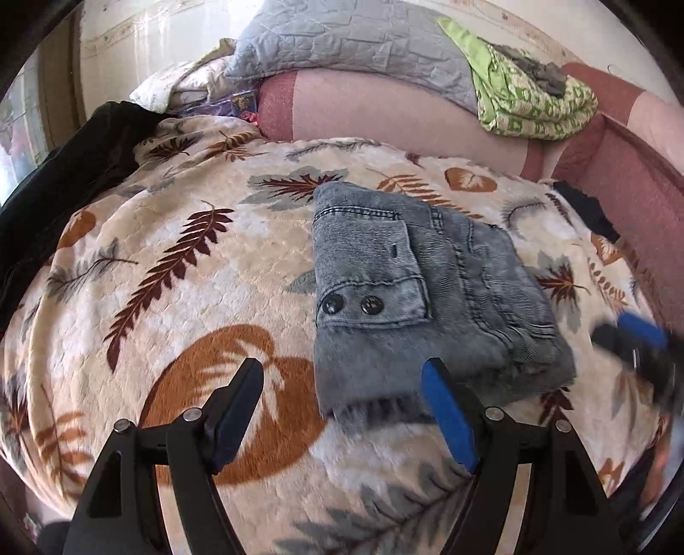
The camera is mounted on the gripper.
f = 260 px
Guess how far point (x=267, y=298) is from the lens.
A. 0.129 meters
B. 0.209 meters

B.

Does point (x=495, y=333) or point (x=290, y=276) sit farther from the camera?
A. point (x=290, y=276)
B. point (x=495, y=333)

A.

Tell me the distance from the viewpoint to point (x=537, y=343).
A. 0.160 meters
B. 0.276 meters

A.

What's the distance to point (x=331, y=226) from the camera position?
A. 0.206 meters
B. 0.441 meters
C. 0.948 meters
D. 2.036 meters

A.

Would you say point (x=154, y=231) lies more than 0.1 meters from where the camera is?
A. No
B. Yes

B.

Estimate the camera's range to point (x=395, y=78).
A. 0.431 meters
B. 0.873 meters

A.

